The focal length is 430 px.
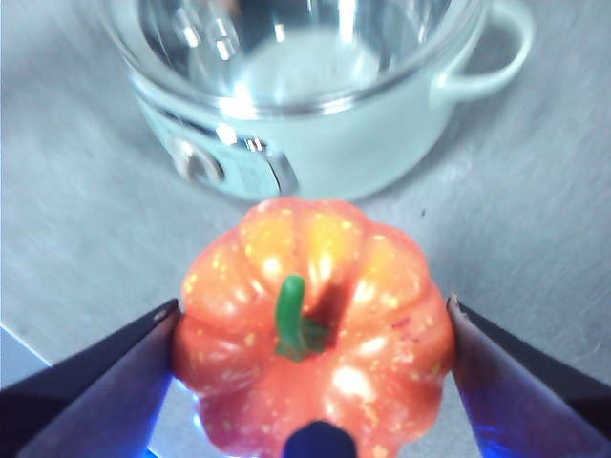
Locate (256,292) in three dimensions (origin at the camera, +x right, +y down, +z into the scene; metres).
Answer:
(-0.014, 0.016, 0.105)

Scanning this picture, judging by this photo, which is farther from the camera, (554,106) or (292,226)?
(554,106)

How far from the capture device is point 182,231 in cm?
35.9

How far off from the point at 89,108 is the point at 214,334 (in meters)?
0.387

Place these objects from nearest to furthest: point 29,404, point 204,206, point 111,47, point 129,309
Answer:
point 29,404 → point 129,309 → point 204,206 → point 111,47

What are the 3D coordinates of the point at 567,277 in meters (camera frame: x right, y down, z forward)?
(0.188, 0.037, 0.320)

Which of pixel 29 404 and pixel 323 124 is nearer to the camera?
pixel 29 404

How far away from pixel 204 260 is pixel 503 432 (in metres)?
0.086

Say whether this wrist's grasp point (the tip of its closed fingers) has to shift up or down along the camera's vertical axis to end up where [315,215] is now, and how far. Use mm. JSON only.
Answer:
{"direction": "up", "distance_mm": 29}

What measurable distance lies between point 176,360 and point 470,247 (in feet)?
0.887

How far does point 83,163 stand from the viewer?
39.1cm

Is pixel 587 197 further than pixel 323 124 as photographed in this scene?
Yes

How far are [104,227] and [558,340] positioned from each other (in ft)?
1.190

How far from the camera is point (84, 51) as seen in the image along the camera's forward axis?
1.451 feet

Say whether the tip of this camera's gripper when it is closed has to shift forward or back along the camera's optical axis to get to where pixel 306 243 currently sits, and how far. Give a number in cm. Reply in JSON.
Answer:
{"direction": "back", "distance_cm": 2.5}

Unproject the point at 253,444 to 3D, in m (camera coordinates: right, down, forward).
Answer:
(-0.014, 0.051, 0.102)

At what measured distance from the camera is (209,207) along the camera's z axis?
1.198 ft

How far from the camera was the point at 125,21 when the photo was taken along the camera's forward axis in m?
0.282

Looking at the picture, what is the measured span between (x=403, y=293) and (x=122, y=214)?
1.056 feet

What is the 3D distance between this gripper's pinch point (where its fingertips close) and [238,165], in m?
0.160

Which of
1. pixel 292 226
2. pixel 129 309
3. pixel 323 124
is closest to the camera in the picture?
pixel 292 226

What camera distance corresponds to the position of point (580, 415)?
0.081m

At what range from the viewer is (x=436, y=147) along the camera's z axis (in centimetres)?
36.9

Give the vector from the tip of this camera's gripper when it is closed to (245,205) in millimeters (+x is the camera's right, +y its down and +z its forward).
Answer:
(-57, -45, 229)

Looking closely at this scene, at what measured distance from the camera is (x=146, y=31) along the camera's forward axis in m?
0.295

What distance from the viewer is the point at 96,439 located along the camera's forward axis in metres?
0.092

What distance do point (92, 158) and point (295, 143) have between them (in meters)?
0.239
